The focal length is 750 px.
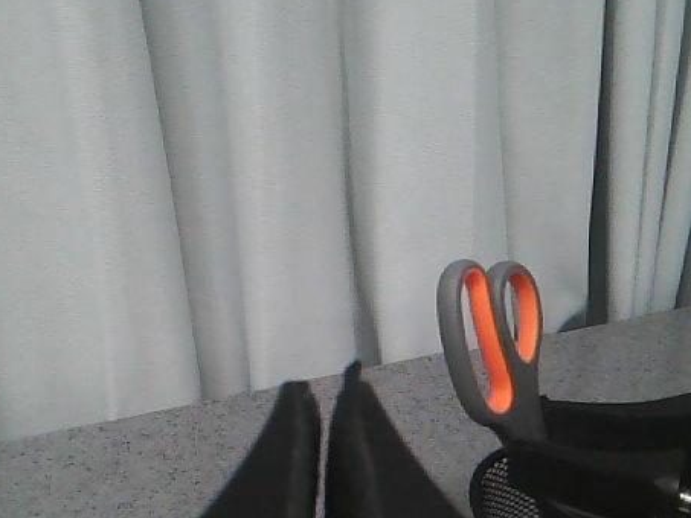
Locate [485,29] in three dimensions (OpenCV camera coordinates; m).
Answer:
(0.101, -0.165, 0.536)

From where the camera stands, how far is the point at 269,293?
574 mm

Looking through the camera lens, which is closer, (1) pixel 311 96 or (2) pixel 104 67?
(2) pixel 104 67

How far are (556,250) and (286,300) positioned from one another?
273 mm

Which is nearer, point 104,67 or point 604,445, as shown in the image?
point 604,445

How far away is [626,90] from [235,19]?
34.4 cm

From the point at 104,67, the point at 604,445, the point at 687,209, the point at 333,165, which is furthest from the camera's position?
the point at 687,209

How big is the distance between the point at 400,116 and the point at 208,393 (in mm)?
272

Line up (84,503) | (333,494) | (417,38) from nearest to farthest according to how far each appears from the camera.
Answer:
(333,494)
(84,503)
(417,38)

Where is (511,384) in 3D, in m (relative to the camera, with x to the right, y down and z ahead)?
(0.075, 0.056, 0.345)

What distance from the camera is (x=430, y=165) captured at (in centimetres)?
57.7

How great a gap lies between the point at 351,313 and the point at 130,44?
0.28 meters

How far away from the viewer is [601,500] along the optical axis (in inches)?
12.29

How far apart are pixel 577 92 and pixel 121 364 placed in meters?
0.43

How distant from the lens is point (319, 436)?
0.10 metres

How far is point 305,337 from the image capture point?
2.001 feet

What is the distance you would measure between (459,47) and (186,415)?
0.34m

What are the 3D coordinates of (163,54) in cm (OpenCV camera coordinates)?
(-12.3, -13.9, 50.2)

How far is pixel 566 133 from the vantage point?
25.74 inches

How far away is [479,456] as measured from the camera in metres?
0.54

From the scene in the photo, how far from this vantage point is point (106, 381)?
0.56 meters

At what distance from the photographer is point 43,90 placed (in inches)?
18.97
